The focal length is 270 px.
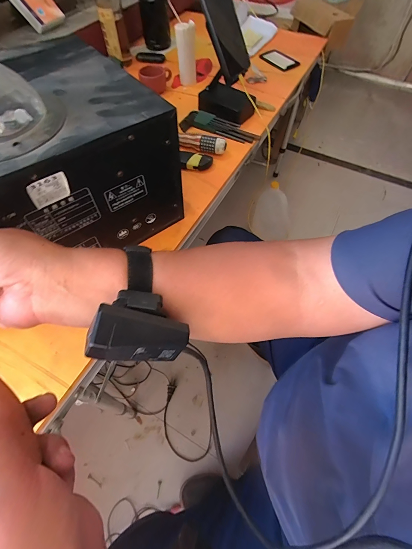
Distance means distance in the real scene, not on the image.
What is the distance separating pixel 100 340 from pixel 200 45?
97.3 cm

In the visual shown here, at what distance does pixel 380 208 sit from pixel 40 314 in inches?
59.60

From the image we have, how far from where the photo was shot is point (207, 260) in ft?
0.79

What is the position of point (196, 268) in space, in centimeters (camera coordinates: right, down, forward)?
(-0.8, -0.6, 23.4)

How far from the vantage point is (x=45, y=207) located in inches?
11.12

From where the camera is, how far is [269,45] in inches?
30.38

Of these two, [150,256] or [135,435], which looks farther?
[135,435]

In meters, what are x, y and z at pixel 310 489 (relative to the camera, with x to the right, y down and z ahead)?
(0.093, 0.190, 0.255)

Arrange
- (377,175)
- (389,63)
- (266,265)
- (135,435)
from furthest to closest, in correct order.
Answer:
1. (389,63)
2. (377,175)
3. (135,435)
4. (266,265)

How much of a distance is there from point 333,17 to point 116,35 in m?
0.64

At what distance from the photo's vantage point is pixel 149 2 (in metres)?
0.68

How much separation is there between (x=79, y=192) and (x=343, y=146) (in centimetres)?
153.8

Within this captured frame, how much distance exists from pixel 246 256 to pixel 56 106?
10.45 inches

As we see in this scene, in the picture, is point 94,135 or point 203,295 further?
point 94,135

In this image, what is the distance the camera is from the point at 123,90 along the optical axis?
12.13 inches

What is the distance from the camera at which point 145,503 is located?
2.301ft

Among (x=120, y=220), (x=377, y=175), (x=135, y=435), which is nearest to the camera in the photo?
(x=120, y=220)

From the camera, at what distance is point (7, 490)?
145 mm

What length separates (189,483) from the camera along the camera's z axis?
0.71m

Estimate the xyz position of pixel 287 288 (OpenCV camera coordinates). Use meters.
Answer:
(0.070, 0.011, 0.235)

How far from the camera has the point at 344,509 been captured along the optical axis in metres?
0.22

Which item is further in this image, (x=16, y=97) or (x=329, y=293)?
(x=16, y=97)

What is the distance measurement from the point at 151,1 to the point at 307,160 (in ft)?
3.02
